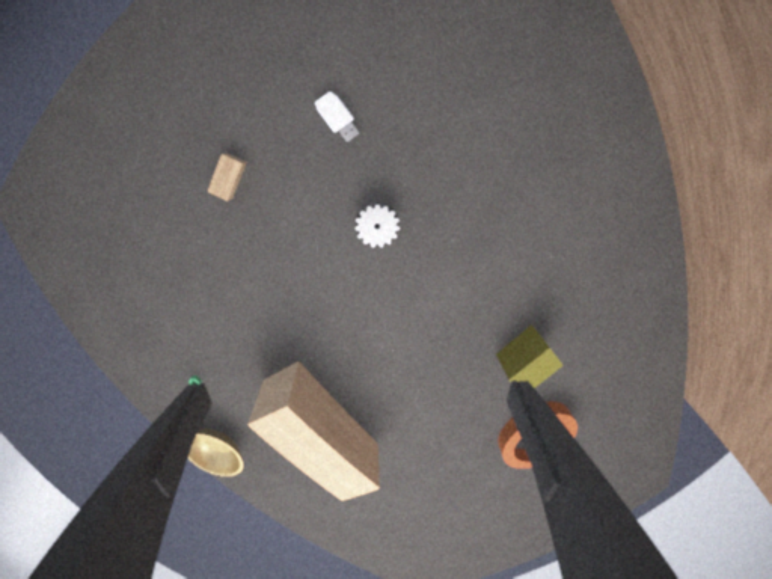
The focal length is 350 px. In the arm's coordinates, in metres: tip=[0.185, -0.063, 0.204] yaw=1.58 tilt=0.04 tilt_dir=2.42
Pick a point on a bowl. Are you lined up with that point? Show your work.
Bowl: pixel (216, 453)
Going straight down, the gripper lands at: (362, 233)
Gap right in the image ≈ -0.214 m
Gap up in the image ≈ -0.284 m
Image right, in the arm's axes = (cos(yaw), sin(yaw)) = (cos(1.58), sin(1.58)) = (-0.009, 1.000)
Image up, in the arm's axes = (-sin(yaw), cos(yaw)) = (-1.000, -0.009)
Move = gap right × image right + gap up × image up = -0.214 × (-0.009, 1.000) + (-0.284) × (-1.000, -0.009) = (0.286, -0.211) m
Target = tip + move = (0.185, -0.063) + (0.286, -0.211) = (0.471, -0.274) m
Length of the move = √(0.286² + (-0.211)²) = 0.355 m
Lined up (within 0.02 m)? 0.355 ≥ 0.02, so no
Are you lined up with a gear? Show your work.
Gear: pixel (373, 217)
Going straight down, the gripper lands at: (362, 233)
Gap right in the image ≈ 0.009 m
Gap up in the image ≈ 0.018 m
Image right, in the arm's axes = (cos(yaw), sin(yaw)) = (cos(1.58), sin(1.58)) = (-0.009, 1.000)
Image up, in the arm's axes = (-sin(yaw), cos(yaw)) = (-1.000, -0.009)
Move = gap right × image right + gap up × image up = 0.009 × (-0.009, 1.000) + 0.018 × (-1.000, -0.009) = (-0.018, 0.009) m
Target = tip + move = (0.185, -0.063) + (-0.018, 0.009) = (0.167, -0.054) m
Length of the move = √((-0.018)² + 0.009²) = 0.02012 m
Lined up (within 0.02 m)? 0.02012 ≥ 0.02, so no
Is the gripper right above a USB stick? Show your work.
USB stick: pixel (336, 115)
Going straight down, the gripper lands at: (362, 233)
Gap right in the image ≈ -0.016 m
Gap up in the image ≈ 0.098 m
Image right, in the arm's axes = (cos(yaw), sin(yaw)) = (cos(1.58), sin(1.58)) = (-0.009, 1.000)
Image up, in the arm's axes = (-sin(yaw), cos(yaw)) = (-1.000, -0.009)
Move = gap right × image right + gap up × image up = -0.016 × (-0.009, 1.000) + 0.098 × (-1.000, -0.009) = (-0.098, -0.017) m
Target = tip + move = (0.185, -0.063) + (-0.098, -0.017) = (0.087, -0.080) m
Length of the move = √((-0.098)² + (-0.017)²) = 0.099 m
Lined up (within 0.02 m)? 0.099 ≥ 0.02, so no
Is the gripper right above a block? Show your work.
Block: pixel (226, 177)
Going straight down, the gripper lands at: (362, 233)
Gap right in the image ≈ -0.108 m
Gap up in the image ≈ 0.057 m
Image right, in the arm's axes = (cos(yaw), sin(yaw)) = (cos(1.58), sin(1.58)) = (-0.009, 1.000)
Image up, in the arm's axes = (-sin(yaw), cos(yaw)) = (-1.000, -0.009)
Move = gap right × image right + gap up × image up = -0.108 × (-0.009, 1.000) + 0.057 × (-1.000, -0.009) = (-0.056, -0.109) m
Target = tip + move = (0.185, -0.063) + (-0.056, -0.109) = (0.129, -0.172) m
Length of the move = √((-0.056)² + (-0.109)²) = 0.123 m
Lined up (within 0.02 m)? 0.123 ≥ 0.02, so no
